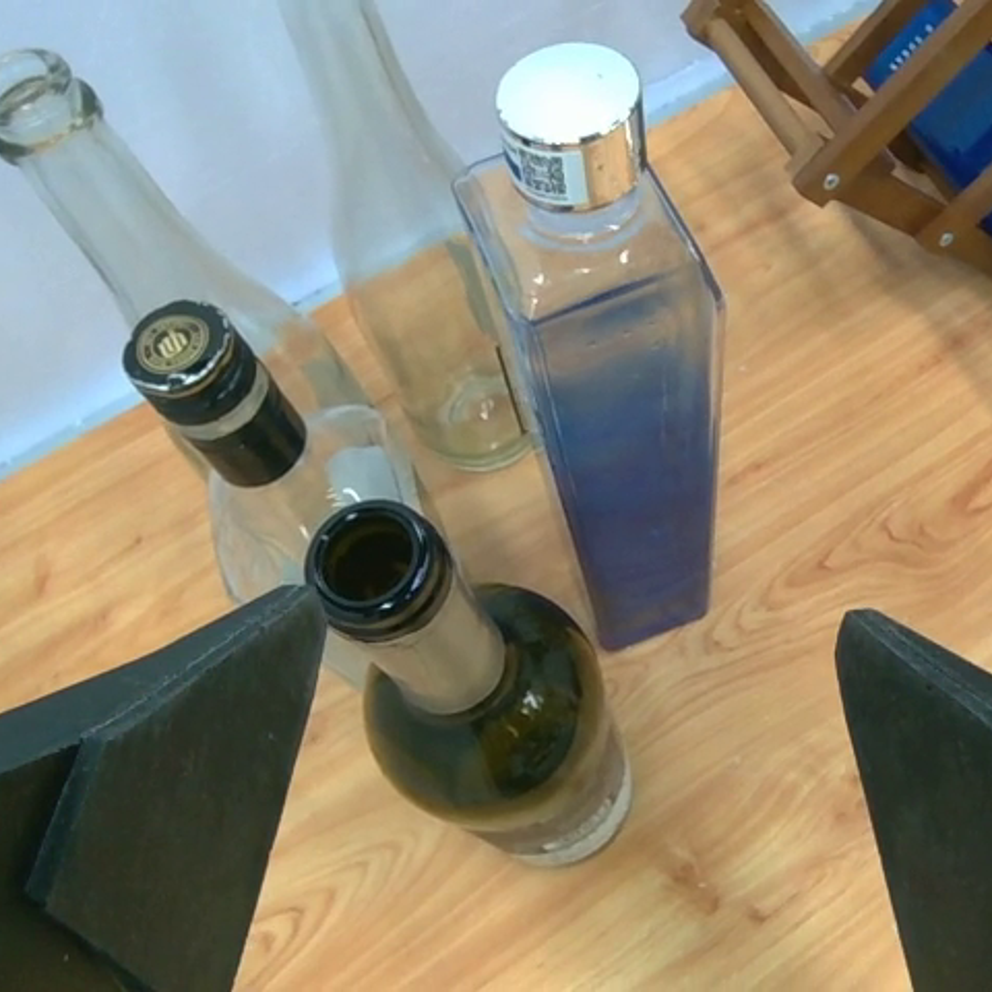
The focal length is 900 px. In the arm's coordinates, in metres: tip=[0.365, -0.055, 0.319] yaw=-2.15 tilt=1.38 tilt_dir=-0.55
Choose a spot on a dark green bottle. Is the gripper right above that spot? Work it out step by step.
Dark green bottle: pixel (488, 722)
Spot straight below the gripper: (673, 860)
Offset right in the picture: about -0.038 m
Offset up in the picture: about 0.009 m
Picture right, in the arm's axes = (cos(yaw), sin(yaw)) = (cos(-2.15), sin(-2.15)) = (-0.547, -0.837)
Picture up, in the arm's axes = (-sin(yaw), cos(yaw)) = (0.837, -0.547)
Move = offset right * picture right + offset up * picture up = -0.038 * (-0.547, -0.837) + 0.009 * (0.837, -0.547) = (0.028, 0.027) m
New position = tip + move = (0.365, -0.055) + (0.028, 0.027) = (0.393, -0.028) m
Length of the move = sqrt(0.028^2 + 0.027^2) = 0.039 m
Lined up (within 0.02 m)? 0.039 >= 0.02, so no
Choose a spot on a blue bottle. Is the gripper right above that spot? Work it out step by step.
Blue bottle: pixel (610, 294)
Spot straight below the gripper: (673, 860)
Offset right in the picture: about 0.002 m
Offset up in the picture: about 0.099 m
Picture right, in the arm's axes = (cos(yaw), sin(yaw)) = (cos(-2.15), sin(-2.15)) = (-0.547, -0.837)
Picture up, in the arm's axes = (-sin(yaw), cos(yaw)) = (0.837, -0.547)
Move = offset right * picture right + offset up * picture up = 0.002 * (-0.547, -0.837) + 0.099 * (0.837, -0.547) = (0.082, -0.056) m
New position = tip + move = (0.365, -0.055) + (0.082, -0.056) = (0.447, -0.111) m
Length of the move = sqrt(0.082^2 + (-0.056)^2) = 0.099 m
Lined up (within 0.02 m)? 0.099 >= 0.02, so no
